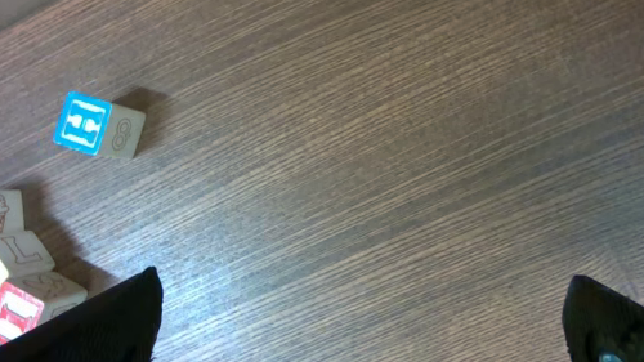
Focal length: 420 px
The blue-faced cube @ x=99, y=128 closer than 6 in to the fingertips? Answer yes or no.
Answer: No.
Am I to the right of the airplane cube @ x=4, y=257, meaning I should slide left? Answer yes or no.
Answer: Yes.
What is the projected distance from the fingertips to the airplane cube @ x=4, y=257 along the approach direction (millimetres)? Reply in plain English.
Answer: The gripper's remaining advance to be level with the airplane cube @ x=4, y=257 is 110 mm.
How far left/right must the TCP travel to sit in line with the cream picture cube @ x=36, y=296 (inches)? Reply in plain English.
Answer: Lining my fingers up with the cream picture cube @ x=36, y=296 takes a sideways move of 7.0 in to the left.
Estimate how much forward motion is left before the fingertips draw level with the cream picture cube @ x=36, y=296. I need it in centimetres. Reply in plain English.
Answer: To be level with the cream picture cube @ x=36, y=296, the gripper must still advance 9.6 cm.
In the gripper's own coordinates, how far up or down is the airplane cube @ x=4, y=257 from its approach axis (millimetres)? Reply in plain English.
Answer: The up/down move of the end effector in its own frame that lines it up with the airplane cube @ x=4, y=257 is 83 mm down.
